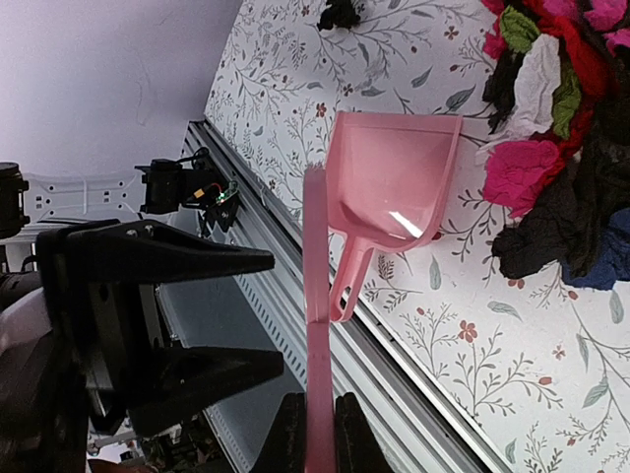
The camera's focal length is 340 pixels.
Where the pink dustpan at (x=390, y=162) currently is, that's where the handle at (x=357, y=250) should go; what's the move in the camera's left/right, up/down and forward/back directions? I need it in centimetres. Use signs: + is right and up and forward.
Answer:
+3.2, +8.3, -0.1
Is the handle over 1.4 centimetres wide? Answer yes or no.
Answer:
yes
